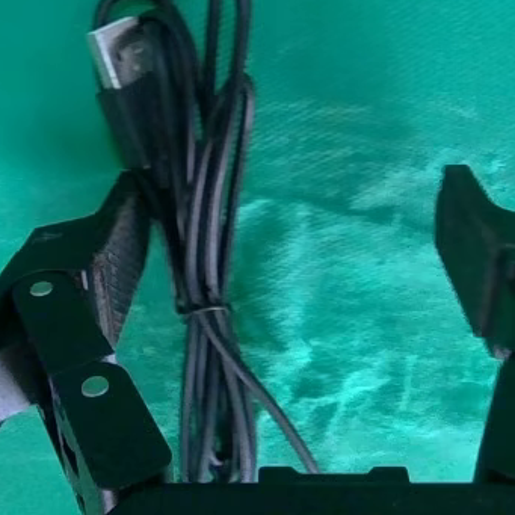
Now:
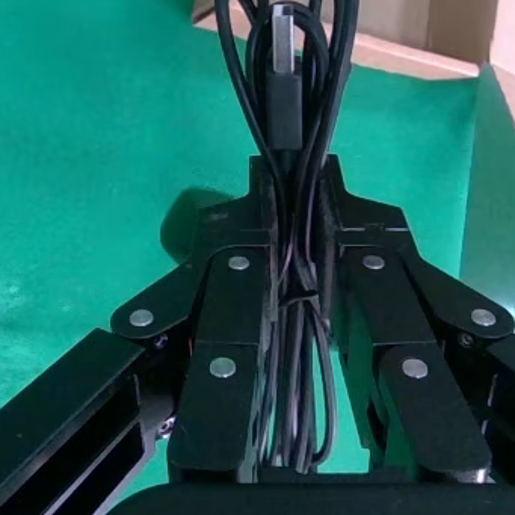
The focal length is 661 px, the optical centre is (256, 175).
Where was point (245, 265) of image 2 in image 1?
on the gripper
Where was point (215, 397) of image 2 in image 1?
on the gripper
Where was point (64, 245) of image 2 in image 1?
out of view
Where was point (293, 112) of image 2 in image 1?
moved
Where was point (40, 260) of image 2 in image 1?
out of view
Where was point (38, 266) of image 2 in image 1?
out of view
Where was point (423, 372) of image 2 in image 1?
on the gripper
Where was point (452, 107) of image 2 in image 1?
out of view
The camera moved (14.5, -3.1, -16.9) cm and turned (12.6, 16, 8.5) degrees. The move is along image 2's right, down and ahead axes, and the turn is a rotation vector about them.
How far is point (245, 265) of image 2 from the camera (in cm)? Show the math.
Same point in image 1: it moves with the camera, so can't triangulate
Depth by eye ≈ 11.5 cm
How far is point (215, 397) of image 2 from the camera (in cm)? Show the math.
Same point in image 1: it moves with the camera, so can't triangulate
Depth by eye ≈ 8.2 cm
